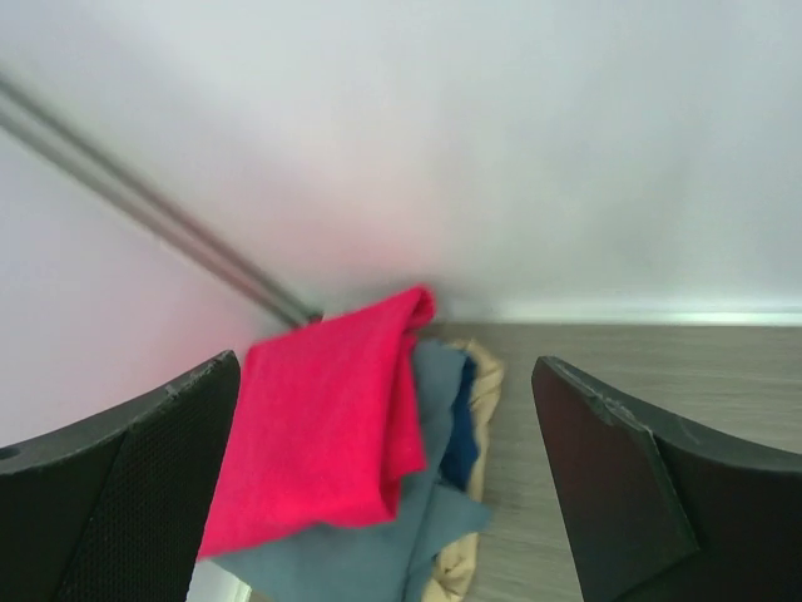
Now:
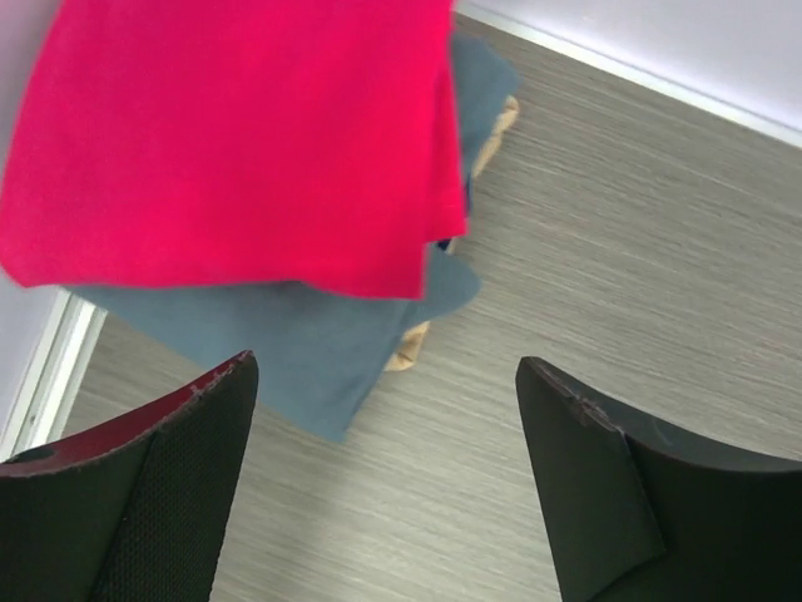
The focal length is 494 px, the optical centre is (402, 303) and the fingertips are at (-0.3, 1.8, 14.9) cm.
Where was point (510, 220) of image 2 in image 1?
[522, 452]
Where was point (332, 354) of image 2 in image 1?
[361, 581]
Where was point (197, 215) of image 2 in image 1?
[273, 489]
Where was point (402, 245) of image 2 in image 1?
[365, 480]
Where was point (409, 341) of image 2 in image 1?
[457, 578]
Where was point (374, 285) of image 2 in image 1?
[357, 512]
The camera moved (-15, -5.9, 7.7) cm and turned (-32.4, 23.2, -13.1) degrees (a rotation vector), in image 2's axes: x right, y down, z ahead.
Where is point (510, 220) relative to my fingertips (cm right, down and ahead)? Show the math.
In image 1: (522, 452)
Lens distortion: small
With the camera's turn undone = (522, 452) rotated by (32.4, -23.2, 13.1) degrees = (312, 163)
Disparity in x = 312 − 510 = -198 px
Pixels from centre = 312 − 402 = -90 px
Depth = (focal length × move right − pixels from centre × move ahead) / disparity = (494 × (-15) − (-90) × 7.7) / (-198) = (-7410 − (-693)) / (-198) = -6717 / (-198) = 33.9 cm
Right of the camera = (x − centre x) × depth / focal length = (510 − 402) × 33.9 / 494 = 7.4 cm
Down from the camera = (y − centre y) × depth / focal length = (220 − 303) × 33.9 / 494 = -5.7 cm
From the fingertips = (right, down, depth) − fingertips = (7.4, -5.7, 33.9) − (-0.3, 1.8, 14.9) = (7.7, -7.5, 19.0) cm
Would closing now pinch that exact spot? no
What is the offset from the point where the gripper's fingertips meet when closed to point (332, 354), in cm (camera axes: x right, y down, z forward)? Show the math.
In image 1: (361, 581)
Lens distortion: small
With the camera's turn undone = (361, 581) rotated by (32.4, -23.2, 13.1) degrees = (124, 250)
Disparity in x = 124 − 332 = -208 px
Pixels from centre = 124 − 402 = -278 px
Depth = (focal length × move right − pixels from centre × move ahead) / disparity = (494 × (-15) − (-278) × 7.7) / (-208) = (-7410 − (-2140.6)) / (-208) = -5269.4 / (-208) = 25.3 cm
Right of the camera = (x − centre x) × depth / focal length = (332 − 402) × 25.3 / 494 = -3.6 cm
Down from the camera = (y − centre y) × depth / focal length = (354 − 303) × 25.3 / 494 = 2.6 cm
From the fingertips = (right, down, depth) − fingertips = (-3.6, 2.6, 25.3) − (-0.3, 1.8, 14.9) = (-3.3, 0.8, 10.4) cm
Would closing now pinch that exact spot? no
